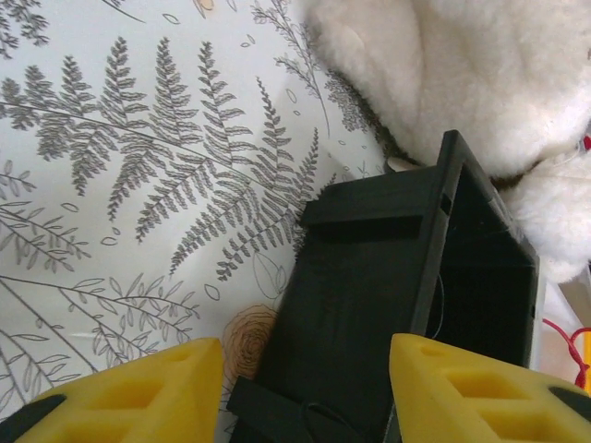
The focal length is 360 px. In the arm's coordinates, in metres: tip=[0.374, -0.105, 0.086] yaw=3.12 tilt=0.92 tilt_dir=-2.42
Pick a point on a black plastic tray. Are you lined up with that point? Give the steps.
Black plastic tray: at (407, 245)
Going straight down, the gripper lands at: (184, 323)
Gap right in the image ≈ 0.056 m
Gap up in the image ≈ 0.030 m
Image right, in the arm's axes = (cos(yaw), sin(yaw)) = (cos(3.12), sin(3.12)) = (-1.000, 0.022)
Image up, in the arm's axes = (-sin(yaw), cos(yaw)) = (-0.022, -1.000)
Move = gap right × image right + gap up × image up = 0.056 × (-1.000, 0.022) + 0.030 × (-0.022, -1.000) = (-0.057, -0.029) m
Goal = tip + move = (0.374, -0.105) + (-0.057, -0.029) = (0.317, -0.134) m
Distance to move = √((-0.057)² + (-0.029)²) = 0.064 m
Lined up (within 0.02 m)? 0.064 ≥ 0.02, so no
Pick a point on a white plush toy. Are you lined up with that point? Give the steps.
White plush toy: at (495, 71)
Going straight down, the gripper lands at: (184, 323)
Gap right in the image ≈ 0.109 m
Gap up in the image ≈ 0.112 m
Image right, in the arm's axes = (cos(yaw), sin(yaw)) = (cos(3.12), sin(3.12)) = (-1.000, 0.022)
Image up, in the arm's axes = (-sin(yaw), cos(yaw)) = (-0.022, -1.000)
Move = gap right × image right + gap up × image up = 0.109 × (-1.000, 0.022) + 0.112 × (-0.022, -1.000) = (-0.111, -0.110) m
Goal = tip + move = (0.374, -0.105) + (-0.111, -0.110) = (0.263, -0.215) m
Distance to move = √((-0.111)² + (-0.110)²) = 0.156 m
Lined up (within 0.02 m)? 0.156 ≥ 0.02, so no
